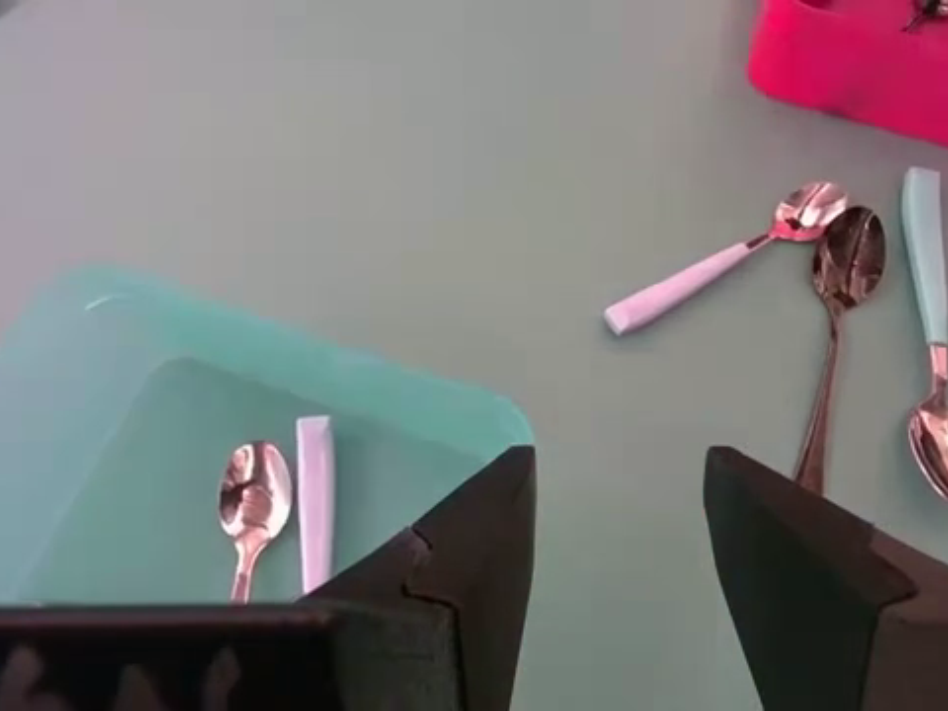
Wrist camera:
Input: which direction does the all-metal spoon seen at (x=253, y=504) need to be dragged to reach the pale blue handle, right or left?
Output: right
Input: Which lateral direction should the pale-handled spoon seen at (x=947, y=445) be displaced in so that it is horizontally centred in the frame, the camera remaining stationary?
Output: left
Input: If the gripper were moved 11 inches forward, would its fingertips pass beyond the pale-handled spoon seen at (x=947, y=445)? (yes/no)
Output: yes
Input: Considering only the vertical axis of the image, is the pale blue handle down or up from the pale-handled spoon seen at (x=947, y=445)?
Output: up
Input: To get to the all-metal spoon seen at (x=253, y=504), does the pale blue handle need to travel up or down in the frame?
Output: down
